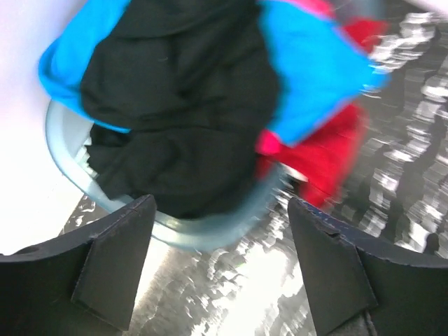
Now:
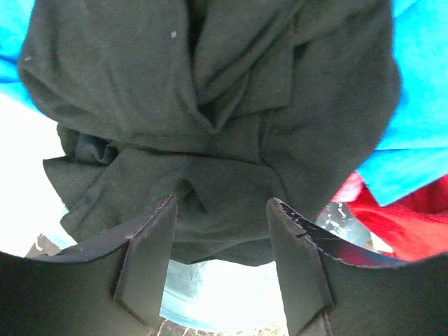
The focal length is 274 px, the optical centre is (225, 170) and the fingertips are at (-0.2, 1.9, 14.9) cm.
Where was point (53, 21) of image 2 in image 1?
[101, 62]
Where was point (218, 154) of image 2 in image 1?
[191, 125]
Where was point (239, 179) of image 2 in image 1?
[205, 140]
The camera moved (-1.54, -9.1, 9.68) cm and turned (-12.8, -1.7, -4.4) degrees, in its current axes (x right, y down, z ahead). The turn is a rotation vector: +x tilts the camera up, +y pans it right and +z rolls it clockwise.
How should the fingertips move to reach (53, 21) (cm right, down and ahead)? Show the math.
In image 1: (101, 62)
Lens distortion: small
Corrected for the turn = (101, 62) rotated by (12.8, 1.7, 4.4) degrees = (108, -25)
Disparity in x = 108 - 53 = 55 px
Pixels from centre = 108 - 225 = -117 px
Depth = (focal length · move right - pixels from centre · move ahead) / disparity = (274 · (-1.54) - (-117) · 9.68) / 55 = (-421.96 - (-1132.56)) / 55 = 710.6 / 55 = 12.9 cm
Right of the camera = (x - centre x) · depth / focal length = (53 - 225) · 12.9 / 274 = -8.1 cm
Down from the camera = (y - centre y) · depth / focal length = (21 - 170) · 12.9 / 274 = -7.0 cm
Offset = (right, down, depth) - fingertips = (-8.1, -7.0, 12.9) - (-0.2, 1.9, 14.9) = (-7.9, -8.9, -2.0) cm
Between the fingers? no
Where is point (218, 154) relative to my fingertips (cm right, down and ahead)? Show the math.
In image 1: (191, 125)
Lens distortion: small
Corrected for the turn = (191, 125) rotated by (12.8, 1.7, 4.4) degrees = (204, 57)
Disparity in y = 57 - 154 = -97 px
Pixels from centre = 57 - 170 = -113 px
Depth = (focal length · move down - pixels from centre · move ahead) / disparity = (274 · (-9.1) - (-113) · 9.68) / (-97) = (-2493.4 - (-1093.84)) / (-97) = -1399.56 / (-97) = 14.4 cm
Right of the camera = (x - centre x) · depth / focal length = (218 - 225) · 14.4 / 274 = -0.4 cm
Down from the camera = (y - centre y) · depth / focal length = (154 - 170) · 14.4 / 274 = -0.8 cm
Offset = (right, down, depth) - fingertips = (-0.4, -0.8, 14.4) - (-0.2, 1.9, 14.9) = (-0.2, -2.7, -0.5) cm
Between the fingers? no
